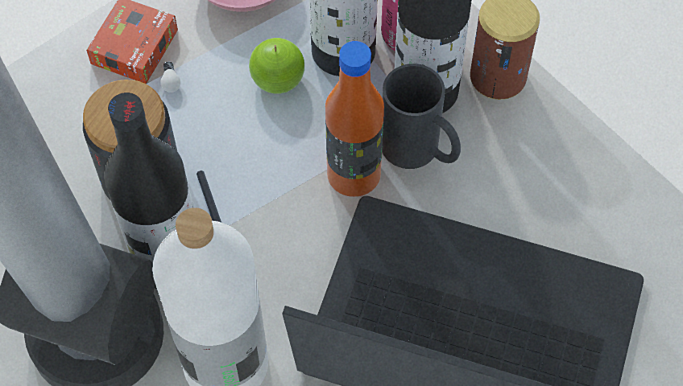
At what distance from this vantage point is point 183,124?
56.70 inches

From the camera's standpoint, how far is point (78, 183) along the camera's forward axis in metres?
1.404

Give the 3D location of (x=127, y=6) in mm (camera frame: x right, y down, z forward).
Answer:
(-251, -219, 1483)

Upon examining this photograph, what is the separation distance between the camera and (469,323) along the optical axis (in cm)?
130.7

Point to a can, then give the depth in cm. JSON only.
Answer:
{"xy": [503, 47], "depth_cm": 136.0}

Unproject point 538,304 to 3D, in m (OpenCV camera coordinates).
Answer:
(0.206, 0.116, 1.319)

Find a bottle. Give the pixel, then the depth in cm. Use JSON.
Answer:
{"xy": [143, 179], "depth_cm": 115.8}

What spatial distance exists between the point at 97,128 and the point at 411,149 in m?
0.338

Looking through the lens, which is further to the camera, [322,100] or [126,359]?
[322,100]

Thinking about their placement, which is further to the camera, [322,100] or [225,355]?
[322,100]

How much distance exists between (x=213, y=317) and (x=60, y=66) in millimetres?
515

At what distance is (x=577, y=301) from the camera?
1320 millimetres

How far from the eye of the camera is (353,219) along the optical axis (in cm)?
136.7

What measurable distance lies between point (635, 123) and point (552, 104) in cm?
92.9

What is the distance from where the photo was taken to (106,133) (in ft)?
4.187

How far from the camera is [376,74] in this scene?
147.2cm

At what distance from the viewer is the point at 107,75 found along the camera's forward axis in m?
1.473

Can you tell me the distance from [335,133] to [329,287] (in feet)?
0.540
